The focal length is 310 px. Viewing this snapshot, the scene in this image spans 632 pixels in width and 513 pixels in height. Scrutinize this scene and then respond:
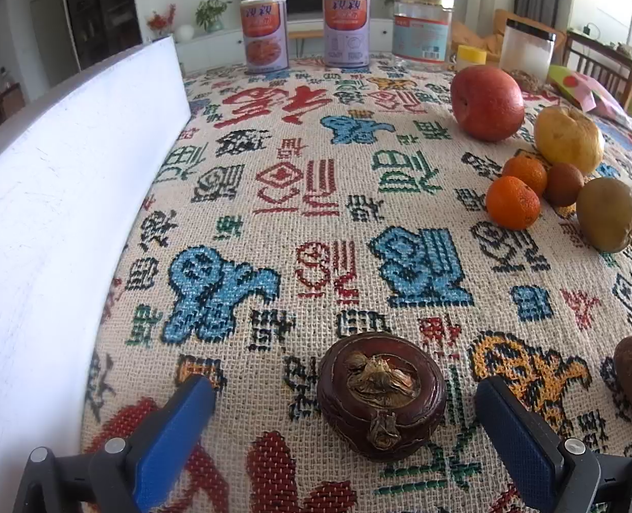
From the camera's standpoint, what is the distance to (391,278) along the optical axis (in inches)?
5.57

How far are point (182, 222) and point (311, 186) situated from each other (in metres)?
0.08

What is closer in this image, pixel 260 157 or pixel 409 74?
pixel 260 157

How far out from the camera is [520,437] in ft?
0.21

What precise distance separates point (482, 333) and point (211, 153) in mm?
229

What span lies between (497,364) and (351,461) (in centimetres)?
7.0

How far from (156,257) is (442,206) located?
167mm

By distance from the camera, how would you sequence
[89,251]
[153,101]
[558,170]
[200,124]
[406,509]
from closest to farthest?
[406,509] → [89,251] → [558,170] → [153,101] → [200,124]

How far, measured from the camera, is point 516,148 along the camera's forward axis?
226 mm

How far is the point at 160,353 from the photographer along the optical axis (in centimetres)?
12.3

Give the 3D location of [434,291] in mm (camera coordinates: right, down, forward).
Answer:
(53, 15, 135)

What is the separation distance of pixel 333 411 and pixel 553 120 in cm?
26.8

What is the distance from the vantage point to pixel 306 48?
2216 mm

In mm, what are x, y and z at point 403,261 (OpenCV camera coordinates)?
(42, 2, 148)

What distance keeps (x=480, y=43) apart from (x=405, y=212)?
7.328 feet

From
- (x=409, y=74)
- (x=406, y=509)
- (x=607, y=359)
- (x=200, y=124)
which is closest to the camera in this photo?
(x=406, y=509)

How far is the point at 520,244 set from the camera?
15.0 cm

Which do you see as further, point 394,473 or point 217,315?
point 217,315

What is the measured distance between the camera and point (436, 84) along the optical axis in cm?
34.1

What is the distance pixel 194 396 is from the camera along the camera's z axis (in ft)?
0.30

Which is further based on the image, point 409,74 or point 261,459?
point 409,74

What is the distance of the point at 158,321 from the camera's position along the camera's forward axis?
135 mm

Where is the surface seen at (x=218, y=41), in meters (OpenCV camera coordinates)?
(-0.873, -1.876, 2.167)
